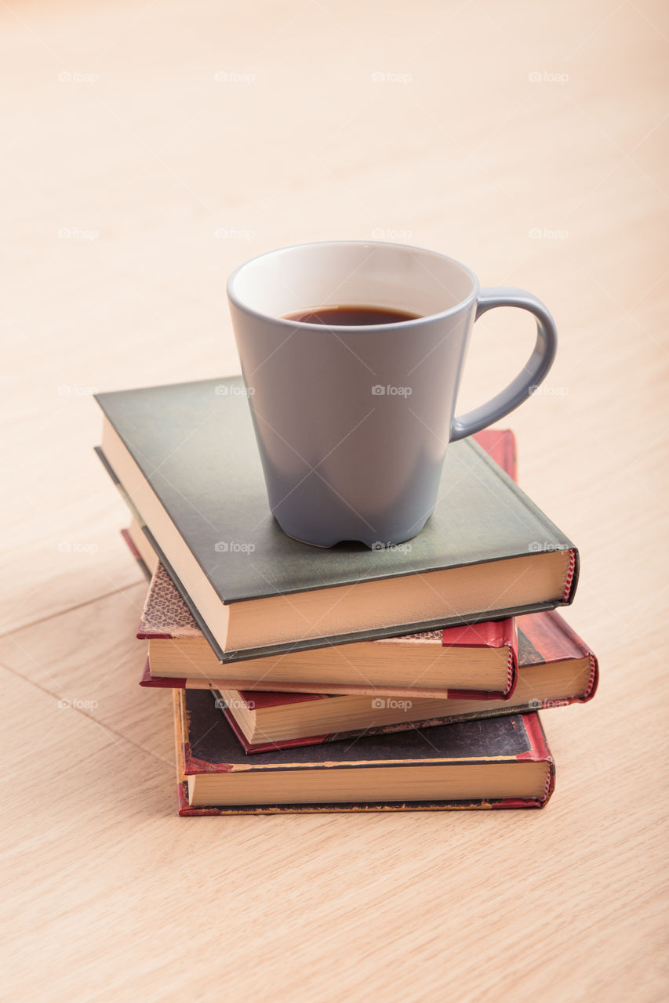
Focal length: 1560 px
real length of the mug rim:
8.9 cm
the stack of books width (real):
16.6 cm
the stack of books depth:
56.9 cm
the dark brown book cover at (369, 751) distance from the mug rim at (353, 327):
16.0 cm
